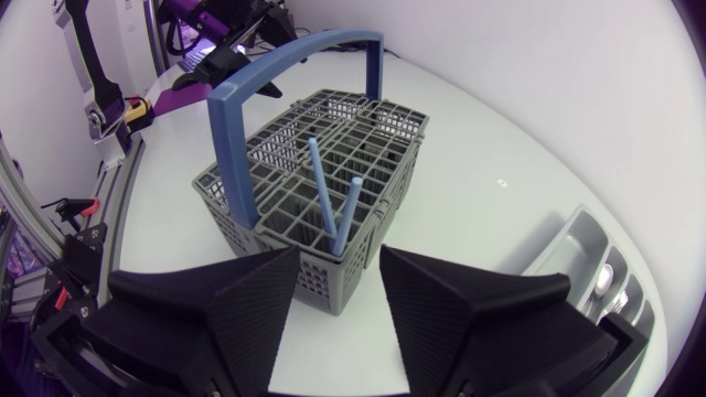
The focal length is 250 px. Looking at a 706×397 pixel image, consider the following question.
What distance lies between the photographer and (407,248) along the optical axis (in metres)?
0.285

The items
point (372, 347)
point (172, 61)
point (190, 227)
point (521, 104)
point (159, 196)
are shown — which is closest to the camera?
point (372, 347)

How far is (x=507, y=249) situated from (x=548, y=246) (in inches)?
2.60

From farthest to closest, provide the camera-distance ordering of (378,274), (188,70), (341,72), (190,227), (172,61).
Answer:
(172,61), (188,70), (341,72), (190,227), (378,274)

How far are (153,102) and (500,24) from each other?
1.071 m

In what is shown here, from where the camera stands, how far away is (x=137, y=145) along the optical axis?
393 mm

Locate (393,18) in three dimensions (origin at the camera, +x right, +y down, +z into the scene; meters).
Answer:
(0.201, -0.669, 0.825)

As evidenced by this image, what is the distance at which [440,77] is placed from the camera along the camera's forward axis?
0.748 metres

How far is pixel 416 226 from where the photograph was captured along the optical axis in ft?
1.015

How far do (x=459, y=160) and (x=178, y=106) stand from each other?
2.363 ft

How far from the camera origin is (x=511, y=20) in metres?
0.425

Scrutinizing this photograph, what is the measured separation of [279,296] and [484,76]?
751mm

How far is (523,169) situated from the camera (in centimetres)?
40.5

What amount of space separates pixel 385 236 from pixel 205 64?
0.930ft

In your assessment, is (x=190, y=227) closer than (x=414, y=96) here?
Yes

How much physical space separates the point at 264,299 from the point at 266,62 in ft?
0.379

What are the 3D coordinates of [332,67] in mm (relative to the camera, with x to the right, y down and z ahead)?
(-34, -386, 756)

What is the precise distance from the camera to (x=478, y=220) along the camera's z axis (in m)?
0.316

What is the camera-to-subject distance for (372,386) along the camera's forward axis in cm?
17.3

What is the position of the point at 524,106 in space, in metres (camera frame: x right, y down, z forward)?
(0.472, -0.207, 0.504)

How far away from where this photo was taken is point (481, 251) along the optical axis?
278mm

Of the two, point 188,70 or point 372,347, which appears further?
point 188,70

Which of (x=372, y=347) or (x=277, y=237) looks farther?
(x=372, y=347)
